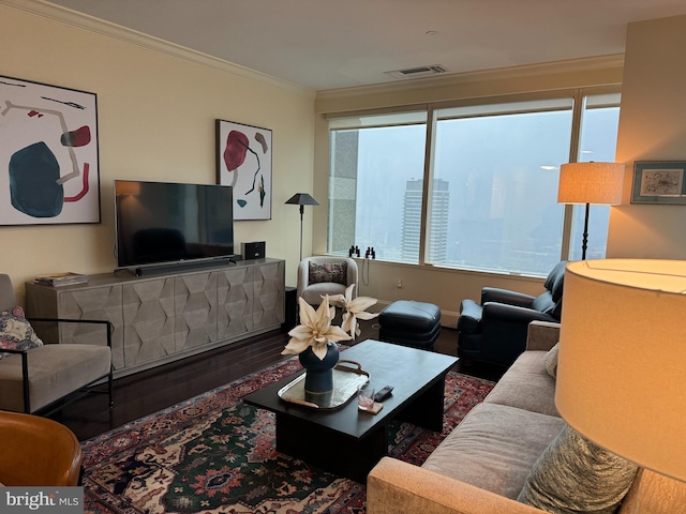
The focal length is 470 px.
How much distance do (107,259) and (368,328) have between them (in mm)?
2712

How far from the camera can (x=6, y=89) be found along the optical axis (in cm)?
329

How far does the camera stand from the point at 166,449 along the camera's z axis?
104 inches

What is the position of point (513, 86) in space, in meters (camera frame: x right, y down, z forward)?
(1.73, -1.73, 4.78)

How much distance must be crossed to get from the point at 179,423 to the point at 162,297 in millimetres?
1292

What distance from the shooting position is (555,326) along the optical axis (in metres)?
3.14

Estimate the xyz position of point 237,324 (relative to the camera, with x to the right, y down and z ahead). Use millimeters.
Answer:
(-1030, 664, 4613)

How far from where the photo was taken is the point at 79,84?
3707 mm

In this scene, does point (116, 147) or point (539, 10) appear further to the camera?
point (116, 147)

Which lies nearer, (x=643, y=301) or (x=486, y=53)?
(x=643, y=301)

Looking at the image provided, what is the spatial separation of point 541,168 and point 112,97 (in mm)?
4060

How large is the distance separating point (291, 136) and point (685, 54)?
3.91 metres

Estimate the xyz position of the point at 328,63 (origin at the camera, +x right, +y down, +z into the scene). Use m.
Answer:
(-0.15, -1.94, 4.75)

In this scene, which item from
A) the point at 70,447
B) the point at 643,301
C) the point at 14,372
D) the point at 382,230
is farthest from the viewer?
the point at 382,230

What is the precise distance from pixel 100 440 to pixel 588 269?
278 centimetres

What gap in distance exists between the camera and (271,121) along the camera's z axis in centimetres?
549

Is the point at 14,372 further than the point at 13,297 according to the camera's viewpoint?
No

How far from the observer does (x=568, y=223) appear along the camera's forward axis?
182 inches

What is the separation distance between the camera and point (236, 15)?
356 cm

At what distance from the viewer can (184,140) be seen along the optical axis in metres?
4.57

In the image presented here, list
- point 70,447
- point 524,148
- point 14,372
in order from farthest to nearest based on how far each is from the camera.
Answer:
point 524,148, point 14,372, point 70,447

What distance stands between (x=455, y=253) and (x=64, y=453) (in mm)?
4611

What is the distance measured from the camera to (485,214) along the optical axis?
5.17 metres
